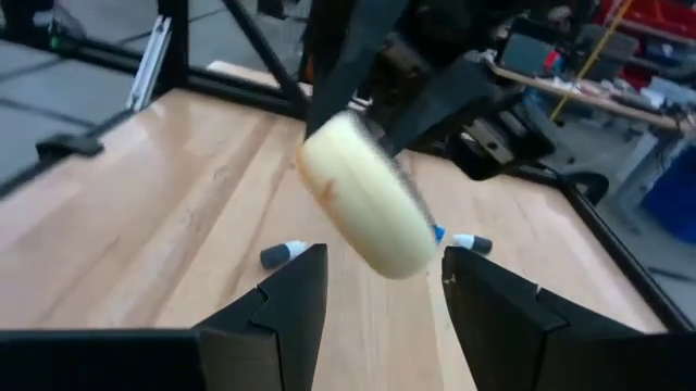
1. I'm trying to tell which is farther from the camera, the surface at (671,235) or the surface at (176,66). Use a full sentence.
In terms of distance to the camera, between the surface at (671,235) and the surface at (176,66) the larger belongs to the surface at (671,235).
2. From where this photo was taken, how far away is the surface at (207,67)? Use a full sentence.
The distance between the lens and the surface at (207,67) is 25.2 in.
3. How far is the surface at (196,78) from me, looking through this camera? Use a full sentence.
Measured from the camera, the surface at (196,78) is 24.0 in away.
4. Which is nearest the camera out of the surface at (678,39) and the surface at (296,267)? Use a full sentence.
Comparing the surface at (678,39) and the surface at (296,267), the smaller distance from the camera belongs to the surface at (296,267).
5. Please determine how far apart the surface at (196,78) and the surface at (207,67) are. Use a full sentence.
From the surface at (196,78) to the surface at (207,67) it is 1.7 in.
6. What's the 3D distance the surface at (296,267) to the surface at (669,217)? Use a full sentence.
The surface at (296,267) and the surface at (669,217) are 137.3 in apart.
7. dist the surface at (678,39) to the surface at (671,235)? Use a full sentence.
A string stretched from the surface at (678,39) to the surface at (671,235) would measure 101.0 in.
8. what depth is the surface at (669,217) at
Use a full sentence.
In this image, the depth of the surface at (669,217) is roughly 102.8 in.
